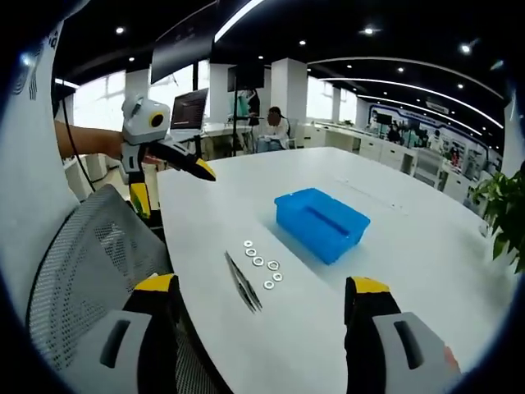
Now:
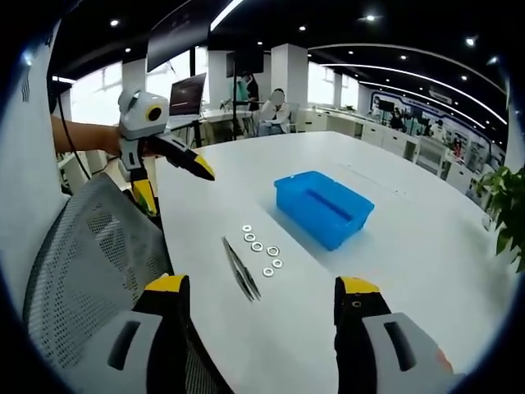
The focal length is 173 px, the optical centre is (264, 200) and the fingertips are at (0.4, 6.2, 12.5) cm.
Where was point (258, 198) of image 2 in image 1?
[258, 214]
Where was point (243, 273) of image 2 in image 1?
[246, 286]
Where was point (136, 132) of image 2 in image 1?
[138, 137]
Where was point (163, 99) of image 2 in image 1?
[165, 107]
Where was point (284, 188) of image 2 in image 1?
[283, 205]
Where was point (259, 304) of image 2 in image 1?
[261, 316]
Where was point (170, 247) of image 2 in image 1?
[173, 259]
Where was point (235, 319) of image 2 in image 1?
[238, 329]
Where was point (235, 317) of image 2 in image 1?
[238, 327]
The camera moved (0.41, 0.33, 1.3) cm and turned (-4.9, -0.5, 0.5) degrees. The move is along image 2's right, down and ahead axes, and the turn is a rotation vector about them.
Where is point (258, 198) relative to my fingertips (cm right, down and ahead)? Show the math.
Same point in image 1: (258, 214)
Lens distortion: small
Without the rotation = (258, 214) rotated by (4.9, 0.5, -0.5) degrees = (260, 199)
Shift in x = 260 - 258 = 2 px, too small to triangulate
Estimated depth ≈ 37.7 cm
Right of the camera = (x - centre x) * depth / focal length = (258 - 264) * 37.7 / 173 = -1.3 cm
Down from the camera = (y - centre y) * depth / focal length = (198 - 200) * 37.7 / 173 = -0.4 cm
Offset = (right, down, depth) - fingertips = (-1.3, -0.4, 37.7) - (0.4, 6.2, 12.5) = (-1.7, -6.6, 25.2) cm
Is that point where the fingertips would close? no
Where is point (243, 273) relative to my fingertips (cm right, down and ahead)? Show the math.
Same point in image 1: (246, 286)
Lens distortion: small
Without the rotation = (246, 286) rotated by (4.9, 0.5, -0.5) degrees = (249, 268)
Shift in x = 249 - 243 = 6 px, too small to triangulate
Estimated depth ≈ 22.0 cm
Right of the camera ≈ -2.8 cm
Down from the camera ≈ 9.9 cm
Offset = (right, down, depth) - fingertips = (-2.8, 9.9, 22.0) - (0.4, 6.2, 12.5) = (-3.2, 3.7, 9.5) cm
Is that point where the fingertips would close? no
